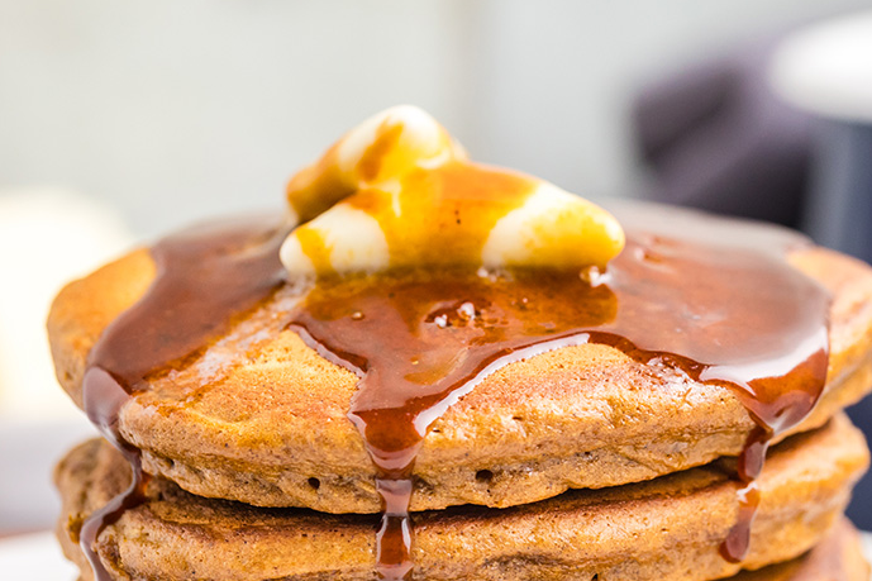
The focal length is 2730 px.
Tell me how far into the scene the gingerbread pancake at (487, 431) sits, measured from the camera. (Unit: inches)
It's 13 inches away.
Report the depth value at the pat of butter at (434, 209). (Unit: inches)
The camera is 14 inches from the pat of butter at (434, 209).
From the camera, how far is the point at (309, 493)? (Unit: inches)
Roughly 14 inches from the viewpoint.
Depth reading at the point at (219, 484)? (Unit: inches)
Roughly 14 inches.
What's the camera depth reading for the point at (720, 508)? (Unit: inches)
14 inches.
